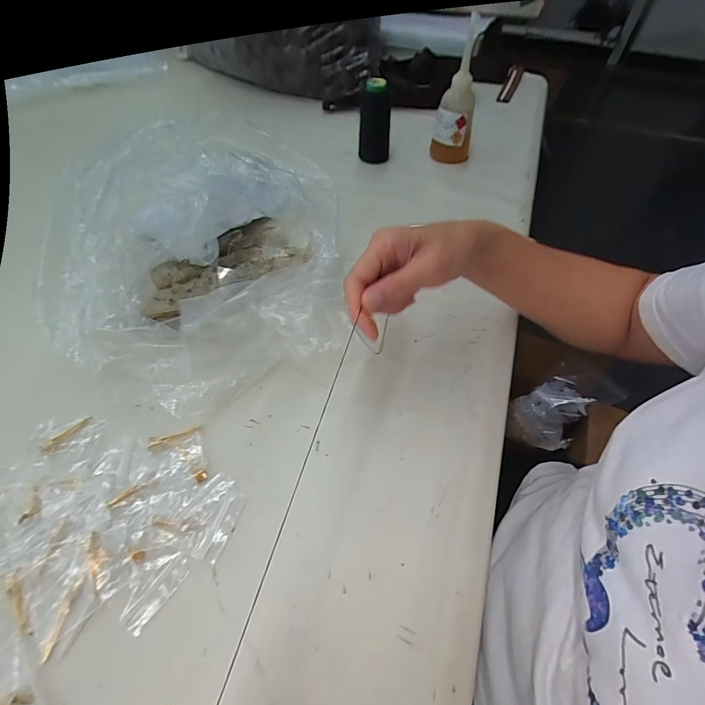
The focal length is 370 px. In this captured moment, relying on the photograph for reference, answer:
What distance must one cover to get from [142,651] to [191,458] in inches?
4.93

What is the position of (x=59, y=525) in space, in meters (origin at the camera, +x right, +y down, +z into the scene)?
(-0.213, 0.126, 0.272)

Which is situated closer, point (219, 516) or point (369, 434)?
point (219, 516)

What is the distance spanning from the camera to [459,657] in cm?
23.2

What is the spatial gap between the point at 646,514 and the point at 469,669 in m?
0.141

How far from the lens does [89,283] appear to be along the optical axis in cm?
34.6

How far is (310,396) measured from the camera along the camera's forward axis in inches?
13.91

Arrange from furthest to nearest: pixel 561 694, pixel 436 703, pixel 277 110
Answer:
pixel 277 110 → pixel 561 694 → pixel 436 703

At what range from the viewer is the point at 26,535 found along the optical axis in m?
0.270

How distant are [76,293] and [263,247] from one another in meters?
0.205

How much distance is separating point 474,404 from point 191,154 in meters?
0.414

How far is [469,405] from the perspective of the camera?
0.344m

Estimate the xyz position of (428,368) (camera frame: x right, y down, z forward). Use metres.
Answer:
(0.076, 0.016, 0.373)

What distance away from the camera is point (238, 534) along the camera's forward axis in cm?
27.8

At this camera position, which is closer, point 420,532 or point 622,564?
point 622,564

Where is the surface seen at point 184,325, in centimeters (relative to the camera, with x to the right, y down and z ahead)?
(-15.8, -2.6, 35.1)

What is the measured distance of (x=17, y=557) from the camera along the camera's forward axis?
0.859 ft

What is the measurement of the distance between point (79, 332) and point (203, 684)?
27.5cm

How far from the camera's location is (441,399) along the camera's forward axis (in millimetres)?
350

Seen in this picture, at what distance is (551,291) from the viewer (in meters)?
0.350

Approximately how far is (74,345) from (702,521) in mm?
438

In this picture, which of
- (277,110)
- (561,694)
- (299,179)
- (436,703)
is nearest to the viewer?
(436,703)
